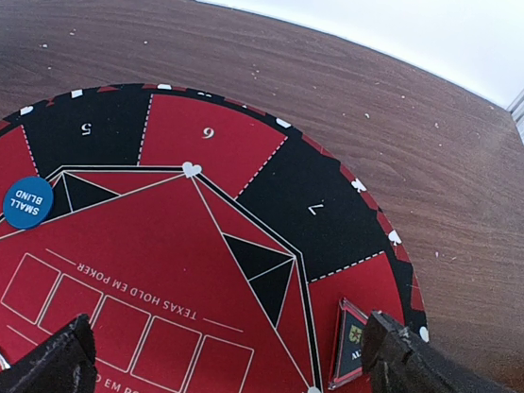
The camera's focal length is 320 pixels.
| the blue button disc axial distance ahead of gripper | 5.5 inches |
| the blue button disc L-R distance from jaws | 6.5 inches left |
